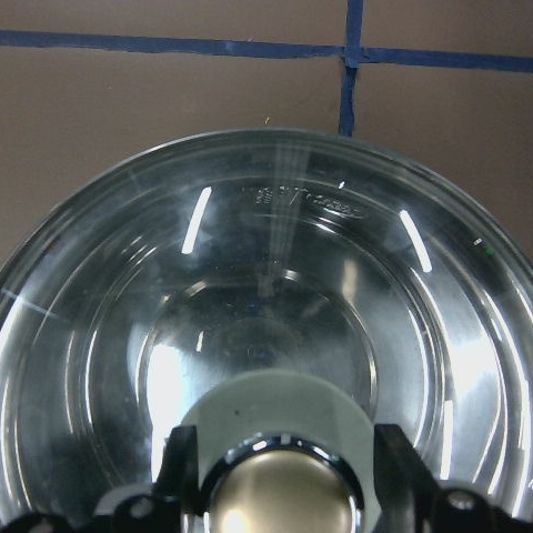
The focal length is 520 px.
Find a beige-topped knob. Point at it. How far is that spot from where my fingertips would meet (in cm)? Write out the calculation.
Where the fingertips would meet: at (285, 452), depth: about 16.0 cm
Beige-topped knob: at (279, 508), depth: about 13.9 cm
Forward = object depth - fingertip depth = 13.9 - 16.0 = -2.1 cm
Right of the fingertips: about -0.3 cm
Down from the fingertips: about 0.7 cm
Total distance = sqrt(forward^2 + right^2 + down^2) = sqrt((-2.1)^2 + (-0.3)^2 + 0.7^2) = 2.2 cm
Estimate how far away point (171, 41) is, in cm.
32.8
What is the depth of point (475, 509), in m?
0.106
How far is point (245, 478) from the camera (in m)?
0.141
